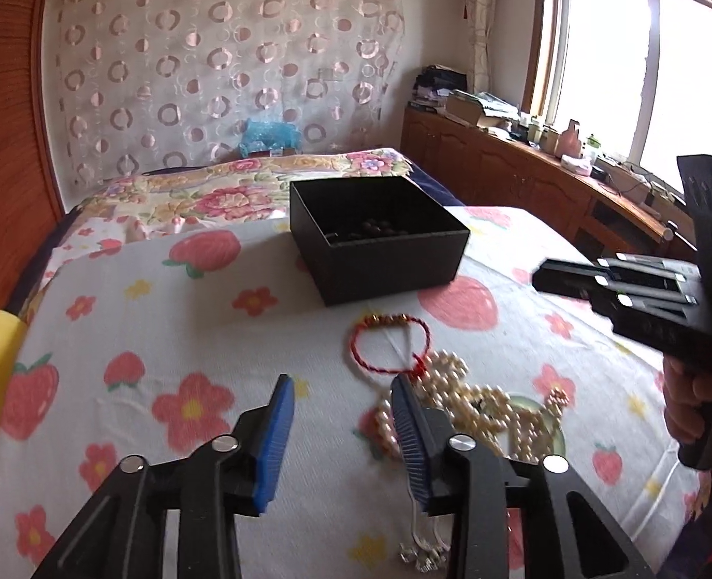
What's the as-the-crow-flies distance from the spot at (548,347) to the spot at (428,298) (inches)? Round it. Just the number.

5

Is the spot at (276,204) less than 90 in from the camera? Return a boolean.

true

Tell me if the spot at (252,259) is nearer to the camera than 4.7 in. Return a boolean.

false

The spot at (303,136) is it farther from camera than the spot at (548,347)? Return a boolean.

true

